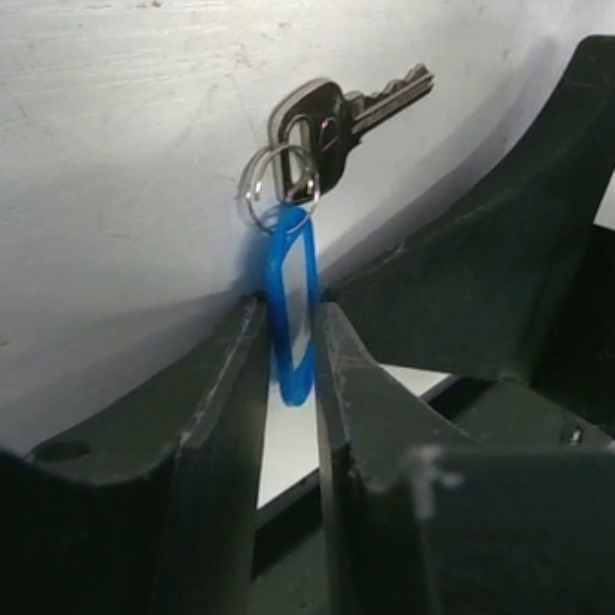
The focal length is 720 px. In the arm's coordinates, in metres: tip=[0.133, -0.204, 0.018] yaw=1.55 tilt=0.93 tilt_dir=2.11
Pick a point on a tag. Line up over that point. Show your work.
Tag: pixel (292, 262)
Spot straight below the gripper: (278, 307)
Gap right in the picture ≈ 0.007 m
Gap up in the picture ≈ 0.007 m
Picture right, in the arm's axes = (cos(yaw), sin(yaw)) = (cos(1.55), sin(1.55)) = (0.021, 1.000)
Picture up, in the arm's axes = (-sin(yaw), cos(yaw)) = (-1.000, 0.021)
Move = gap right × picture right + gap up × picture up = 0.007 × (0.021, 1.000) + 0.007 × (-1.000, 0.021) = (-0.007, 0.007) m
Goal = tip + move = (0.133, -0.204) + (-0.007, 0.007) = (0.126, -0.197) m
Distance to move = √((-0.007)² + 0.007²) = 0.010 m
Lined up to begin with (within 0.02 m)? 0.010 < 0.02, so yes
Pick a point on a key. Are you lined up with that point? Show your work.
Key: pixel (317, 117)
Spot straight below the gripper: (278, 307)
Gap right in the picture ≈ 0.015 m
Gap up in the picture ≈ 0.037 m
Picture right, in the arm's axes = (cos(yaw), sin(yaw)) = (cos(1.55), sin(1.55)) = (0.021, 1.000)
Picture up, in the arm's axes = (-sin(yaw), cos(yaw)) = (-1.000, 0.021)
Move = gap right × picture right + gap up × picture up = 0.015 × (0.021, 1.000) + 0.037 × (-1.000, 0.021) = (-0.037, 0.016) m
Goal = tip + move = (0.133, -0.204) + (-0.037, 0.016) = (0.096, -0.188) m
Distance to move = √((-0.037)² + 0.016²) = 0.040 m
Lined up (within 0.02 m)? 0.040 ≥ 0.02, so no
